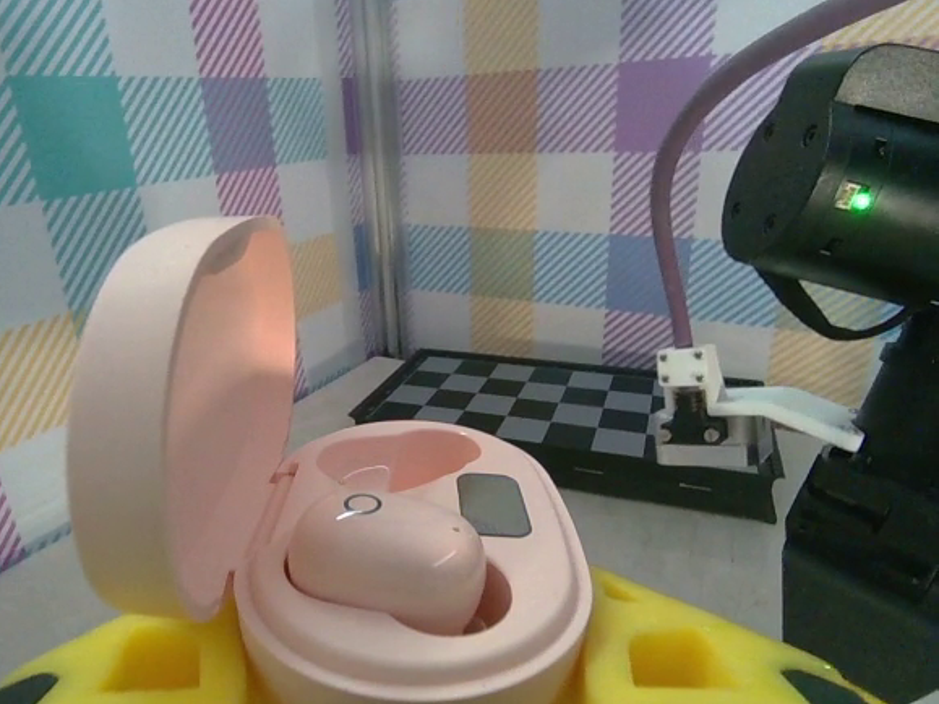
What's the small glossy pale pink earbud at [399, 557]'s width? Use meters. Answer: 0.013 m
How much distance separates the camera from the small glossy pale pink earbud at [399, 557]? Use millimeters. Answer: 62 mm
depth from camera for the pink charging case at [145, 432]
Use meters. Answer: 0.049 m
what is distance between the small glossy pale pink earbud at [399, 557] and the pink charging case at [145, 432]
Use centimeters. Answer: 2.7 cm
